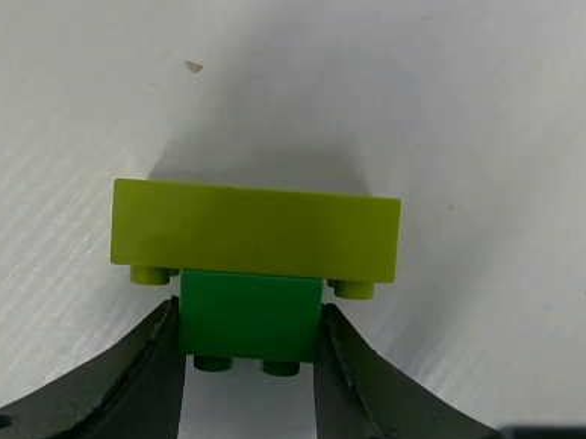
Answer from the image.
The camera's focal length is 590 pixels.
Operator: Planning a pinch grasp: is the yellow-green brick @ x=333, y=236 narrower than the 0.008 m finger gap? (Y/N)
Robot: N.
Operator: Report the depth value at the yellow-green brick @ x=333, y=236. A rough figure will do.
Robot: About 12 cm.
